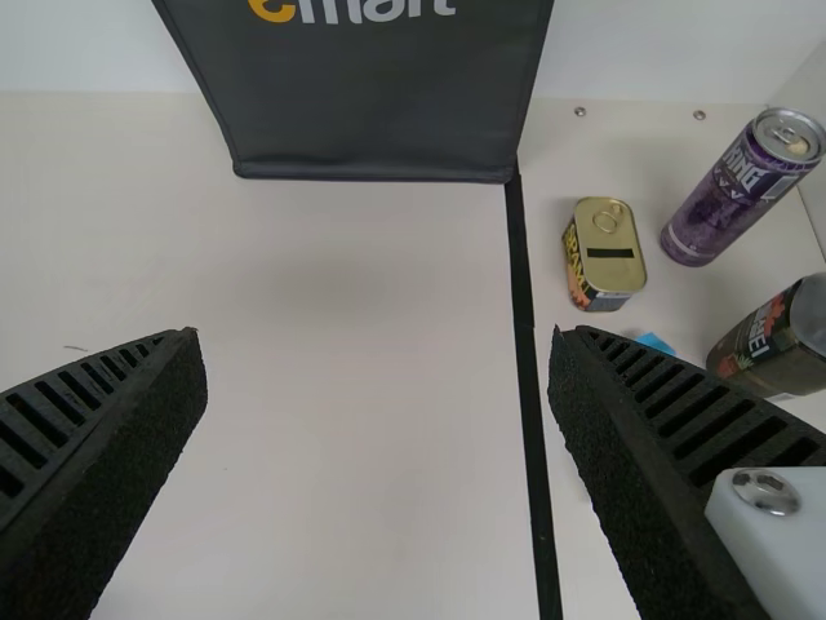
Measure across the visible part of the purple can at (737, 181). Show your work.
Physical size ≈ 5.7 cm
Edges: (718, 161), (765, 212)
Size in the image = √((765 − 718)² + (212 − 161)²) = 69 px
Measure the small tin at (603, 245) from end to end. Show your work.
Physical size ≈ 10.9 cm
Edges: (597, 197), (611, 310)
Size in the image = √((611 − 597)² + (310 − 197)²) = 114 px
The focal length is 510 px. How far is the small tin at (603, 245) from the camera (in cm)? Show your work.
Depth = focal length × physical size / size in the image = 510 × 10.9 / 114 = 48.8 cm
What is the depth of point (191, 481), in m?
0.412
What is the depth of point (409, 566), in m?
0.389
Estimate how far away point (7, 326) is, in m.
0.466
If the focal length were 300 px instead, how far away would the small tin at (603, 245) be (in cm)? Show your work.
Depth = focal length × physical size / size in the image = 300 × 10.9 / 114 = 28.7 cm
